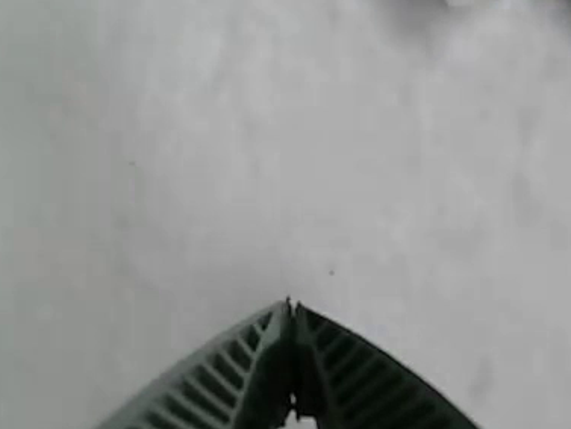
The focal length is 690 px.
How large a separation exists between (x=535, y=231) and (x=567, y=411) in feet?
0.125

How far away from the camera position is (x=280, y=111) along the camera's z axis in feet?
0.512

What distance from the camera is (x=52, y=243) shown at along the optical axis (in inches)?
6.28

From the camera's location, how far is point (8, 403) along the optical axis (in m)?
0.159

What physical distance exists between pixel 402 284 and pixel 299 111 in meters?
0.045

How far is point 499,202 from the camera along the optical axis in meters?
0.150

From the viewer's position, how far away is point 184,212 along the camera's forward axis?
0.514 ft

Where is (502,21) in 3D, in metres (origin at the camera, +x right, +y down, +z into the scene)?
(0.049, -0.043, 0.152)

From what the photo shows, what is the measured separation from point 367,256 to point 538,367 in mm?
43

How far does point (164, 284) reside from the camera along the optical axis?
15.6 cm

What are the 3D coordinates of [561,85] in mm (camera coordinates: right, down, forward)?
(61, -29, 150)

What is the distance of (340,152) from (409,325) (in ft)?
0.134

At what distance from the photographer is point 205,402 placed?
0.330 ft

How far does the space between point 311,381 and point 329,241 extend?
1.71 inches

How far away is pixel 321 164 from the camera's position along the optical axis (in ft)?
0.507

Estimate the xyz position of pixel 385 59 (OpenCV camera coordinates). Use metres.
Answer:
(0.023, -0.035, 0.154)

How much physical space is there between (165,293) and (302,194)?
0.037 m

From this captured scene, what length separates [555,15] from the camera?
5.93 inches
